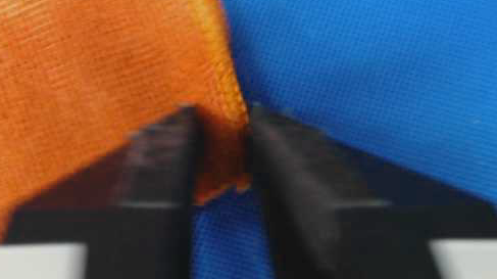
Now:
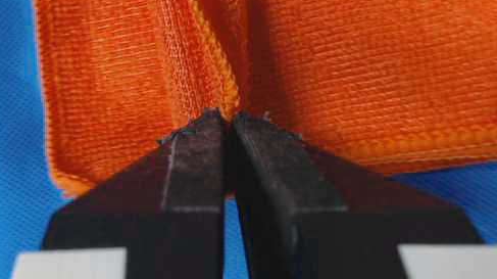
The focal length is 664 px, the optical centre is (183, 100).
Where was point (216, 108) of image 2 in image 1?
moved
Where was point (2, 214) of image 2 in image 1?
out of view
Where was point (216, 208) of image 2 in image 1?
on the gripper
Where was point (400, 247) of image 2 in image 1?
on the gripper
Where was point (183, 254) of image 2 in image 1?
on the gripper
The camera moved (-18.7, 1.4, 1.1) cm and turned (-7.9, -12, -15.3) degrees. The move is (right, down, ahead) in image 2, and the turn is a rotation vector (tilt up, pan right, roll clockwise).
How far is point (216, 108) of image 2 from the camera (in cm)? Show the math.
Same point in image 1: it moved, so can't triangulate
Depth by eye ~ 15.0 cm
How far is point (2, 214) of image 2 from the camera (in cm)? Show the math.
Same point in image 1: out of view, so can't triangulate
Depth by eye ~ 18.4 cm
